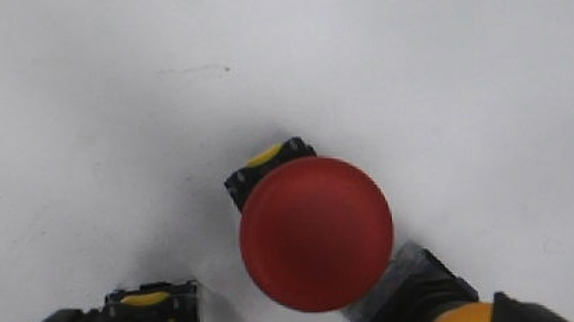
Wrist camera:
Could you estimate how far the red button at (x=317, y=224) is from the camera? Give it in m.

0.169 meters.

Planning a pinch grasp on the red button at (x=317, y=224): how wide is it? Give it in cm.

3.9 centimeters.

